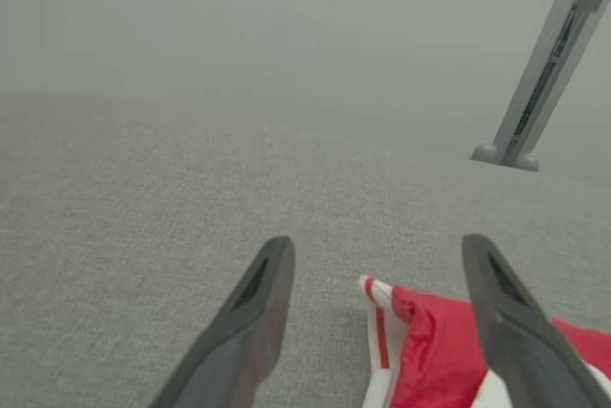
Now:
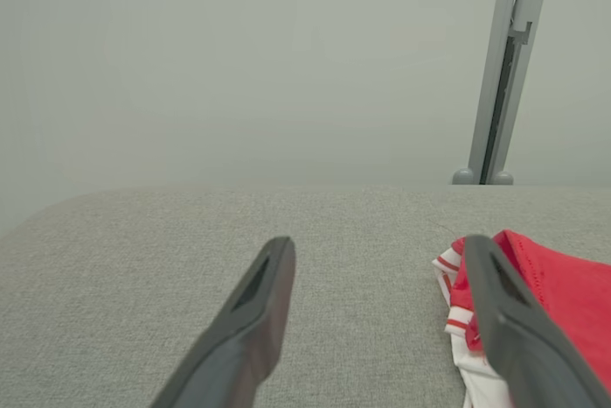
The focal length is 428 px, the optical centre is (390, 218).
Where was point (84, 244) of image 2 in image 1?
[12, 162]
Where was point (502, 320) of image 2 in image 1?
on the gripper
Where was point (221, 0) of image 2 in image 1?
out of view
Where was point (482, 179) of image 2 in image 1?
[506, 159]
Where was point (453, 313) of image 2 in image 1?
hidden
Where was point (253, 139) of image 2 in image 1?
[256, 62]
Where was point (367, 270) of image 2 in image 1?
[397, 269]
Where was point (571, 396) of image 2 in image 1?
on the gripper
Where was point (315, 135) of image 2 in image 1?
[329, 71]
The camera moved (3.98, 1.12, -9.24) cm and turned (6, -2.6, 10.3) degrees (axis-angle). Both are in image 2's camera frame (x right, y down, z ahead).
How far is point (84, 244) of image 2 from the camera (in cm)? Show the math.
Same point in image 1: (12, 162)
Lens distortion: too large to triangulate
Estimated depth ≈ 35.7 cm
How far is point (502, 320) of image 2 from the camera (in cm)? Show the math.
Same point in image 1: it moves with the camera, so can't triangulate
Estimated depth ≈ 8.0 cm
